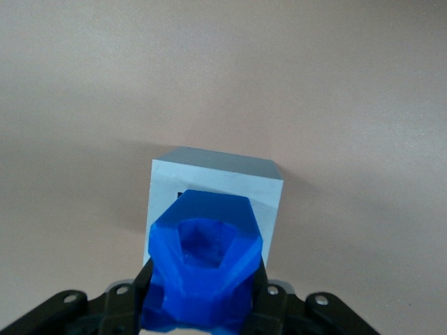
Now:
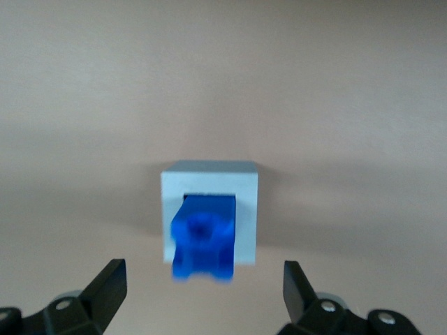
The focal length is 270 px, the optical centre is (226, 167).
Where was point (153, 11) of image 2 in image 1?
out of view
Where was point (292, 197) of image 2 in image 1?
[313, 213]
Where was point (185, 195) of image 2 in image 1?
[180, 193]
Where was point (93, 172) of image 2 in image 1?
[72, 142]
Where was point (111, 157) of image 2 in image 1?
[97, 127]
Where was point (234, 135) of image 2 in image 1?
[255, 124]
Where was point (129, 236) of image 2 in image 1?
[106, 227]
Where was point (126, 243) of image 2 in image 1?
[102, 234]
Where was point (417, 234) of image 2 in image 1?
out of view
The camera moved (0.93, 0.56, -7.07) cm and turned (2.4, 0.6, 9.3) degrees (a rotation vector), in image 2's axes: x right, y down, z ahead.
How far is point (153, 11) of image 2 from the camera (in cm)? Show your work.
Same point in image 1: out of view, so can't triangulate
Estimated depth ≈ 30.7 cm
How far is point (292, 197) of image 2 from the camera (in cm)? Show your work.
Same point in image 1: (313, 213)
Lens distortion: small
Without the rotation = (313, 213) rotated by (-2.4, -0.6, -9.3) degrees = (318, 210)
Parallax in x = 318 − 292 = 26 px
Pixels from centre = 318 − 226 = 92 px
Depth = (focal length × move right − pixels from centre × move ahead) / parallax = (270 × 0.93 − 92 × (-7.07)) / 26 = (251.1 − (-650.44)) / 26 = 901.54 / 26 = 34.7 cm
